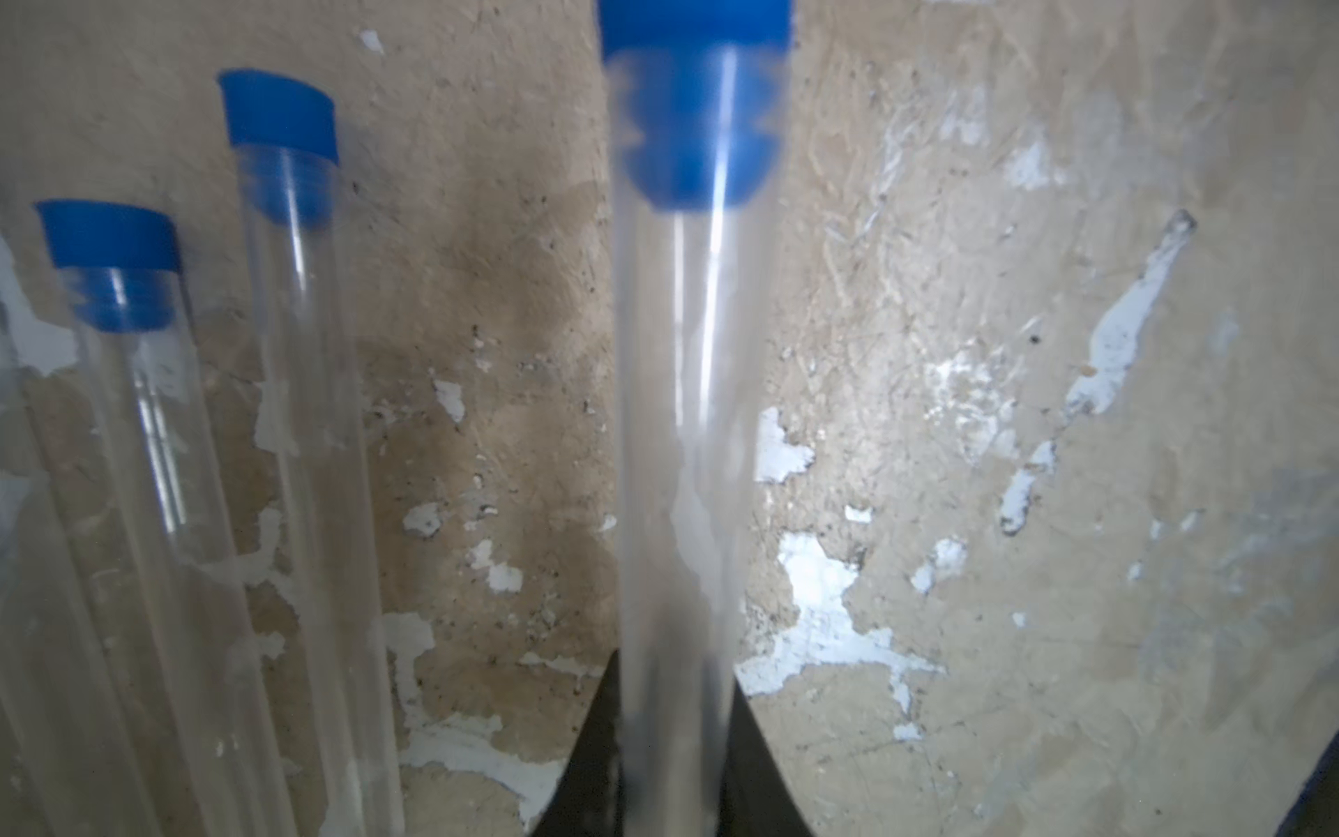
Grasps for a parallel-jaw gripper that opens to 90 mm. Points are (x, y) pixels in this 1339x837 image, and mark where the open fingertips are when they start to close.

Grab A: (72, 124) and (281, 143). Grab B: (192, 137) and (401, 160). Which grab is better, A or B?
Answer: B

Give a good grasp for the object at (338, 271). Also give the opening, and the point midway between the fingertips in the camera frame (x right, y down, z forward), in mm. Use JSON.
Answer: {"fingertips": [[184, 123], [418, 196]], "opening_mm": 45, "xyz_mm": [-70, -45, 90]}

